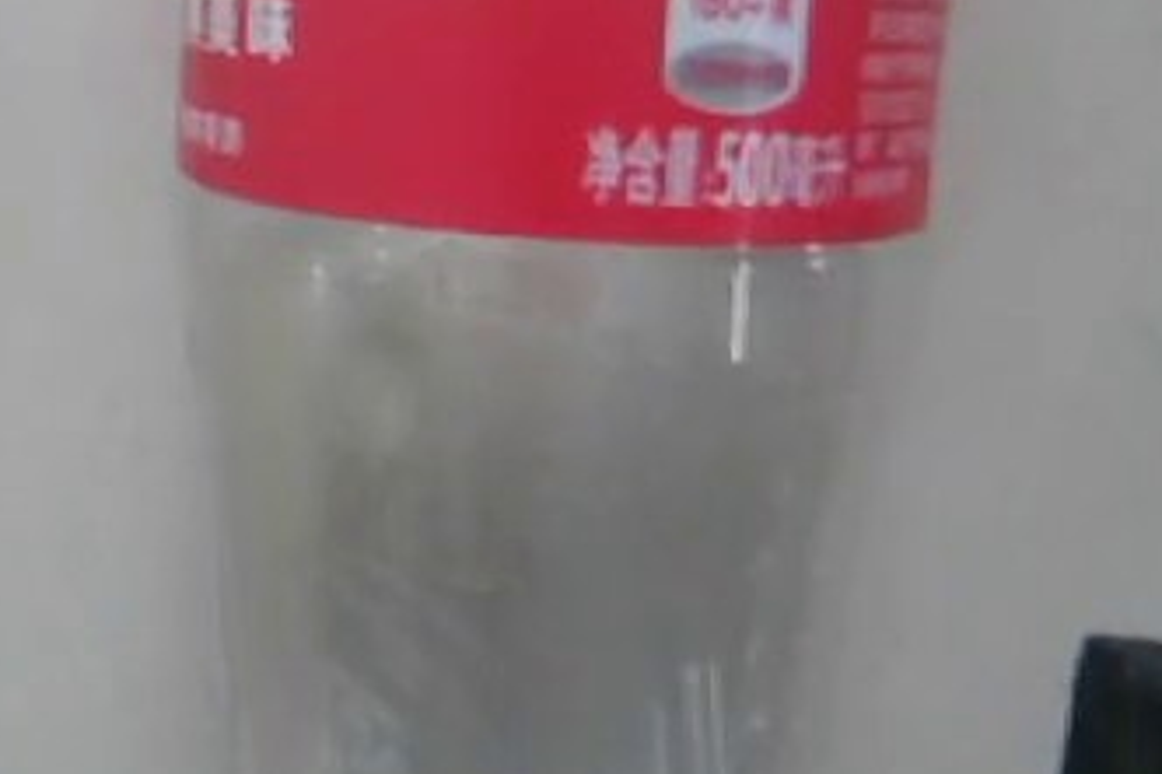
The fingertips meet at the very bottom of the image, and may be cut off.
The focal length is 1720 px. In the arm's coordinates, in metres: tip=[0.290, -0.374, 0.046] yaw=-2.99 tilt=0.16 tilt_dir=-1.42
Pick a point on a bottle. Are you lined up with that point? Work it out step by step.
Bottle: at (530, 411)
Spot straight below the gripper: (484, 480)
Error right in the image ≈ 0.004 m
Error up in the image ≈ 0.007 m
Image right, in the arm's axes = (cos(yaw), sin(yaw)) = (cos(-2.99), sin(-2.99)) = (-0.989, -0.151)
Image up, in the arm's axes = (-sin(yaw), cos(yaw)) = (0.151, -0.989)
Move = error right * image right + error up * image up = 0.004 * (-0.989, -0.151) + 0.007 * (0.151, -0.989) = (-0.003, -0.008) m
Goal = tip + move = (0.290, -0.374) + (-0.003, -0.008) = (0.287, -0.382) m
Length of the move = sqrt((-0.003)^2 + (-0.008)^2) = 0.009 m
Lined up (within 0.02 m)? 0.009 < 0.02, so yes
